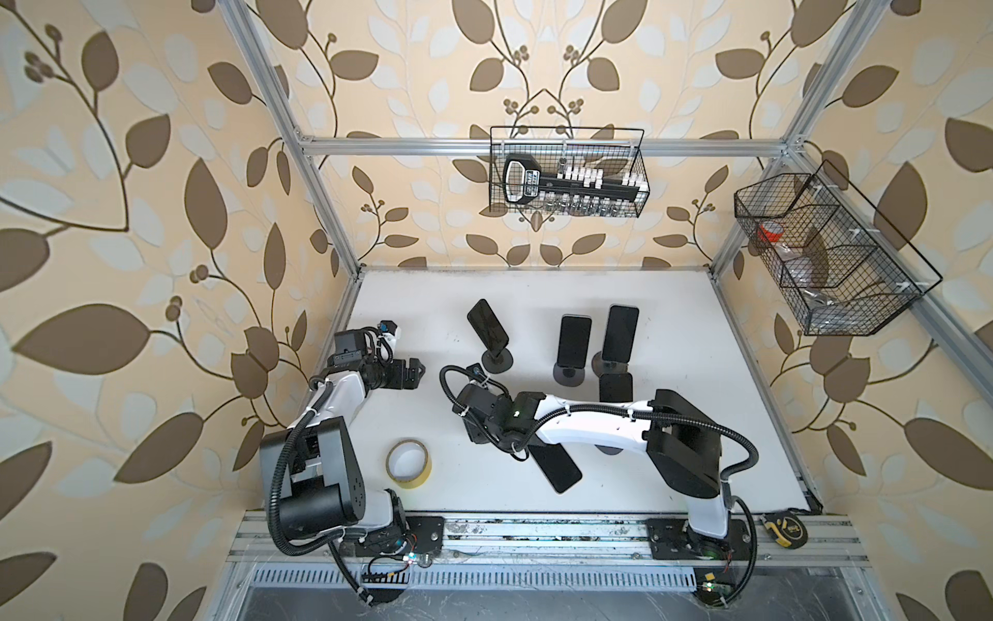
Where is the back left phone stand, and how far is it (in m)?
(498, 364), 1.017 m
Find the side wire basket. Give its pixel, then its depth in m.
(843, 271), 0.743 m
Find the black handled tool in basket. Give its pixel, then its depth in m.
(524, 181), 0.858 m
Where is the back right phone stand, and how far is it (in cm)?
(601, 366), 99.4 cm
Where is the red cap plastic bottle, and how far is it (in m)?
(768, 230), 0.884 m
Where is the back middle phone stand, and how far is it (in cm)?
(570, 376), 98.8 cm
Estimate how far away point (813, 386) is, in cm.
87.6
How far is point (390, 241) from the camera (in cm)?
118.3
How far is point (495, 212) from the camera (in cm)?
111.5
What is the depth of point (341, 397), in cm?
55.8
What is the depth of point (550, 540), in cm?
76.8
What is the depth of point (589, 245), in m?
1.188
